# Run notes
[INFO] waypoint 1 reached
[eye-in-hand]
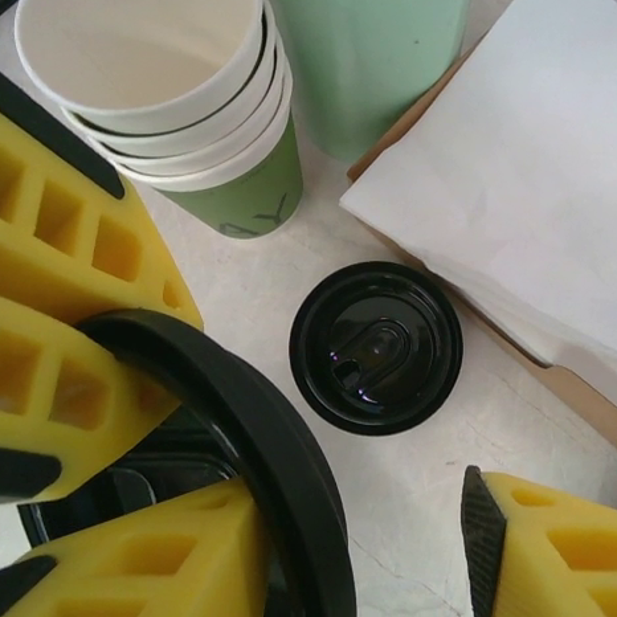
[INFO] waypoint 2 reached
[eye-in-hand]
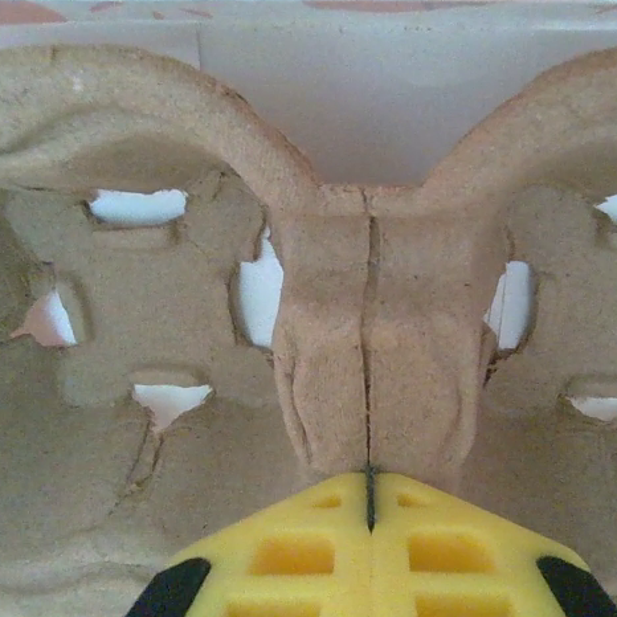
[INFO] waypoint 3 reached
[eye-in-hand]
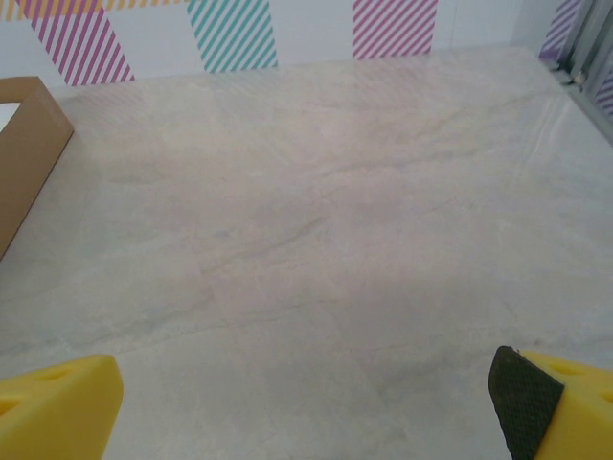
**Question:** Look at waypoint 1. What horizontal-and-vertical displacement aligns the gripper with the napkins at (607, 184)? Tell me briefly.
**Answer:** Approximately 13 centimetres right and 1 centimetre up.

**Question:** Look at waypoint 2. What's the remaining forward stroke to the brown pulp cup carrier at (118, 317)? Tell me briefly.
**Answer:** Something like 4 centimetres.

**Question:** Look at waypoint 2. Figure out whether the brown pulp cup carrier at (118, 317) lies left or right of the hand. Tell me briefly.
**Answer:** Left, judging by the image.

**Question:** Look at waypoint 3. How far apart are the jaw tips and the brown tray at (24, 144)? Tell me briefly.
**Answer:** The brown tray at (24, 144) is 35 centimetres away.

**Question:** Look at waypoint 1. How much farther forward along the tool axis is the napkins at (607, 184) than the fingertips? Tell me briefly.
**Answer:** 21 centimetres more.

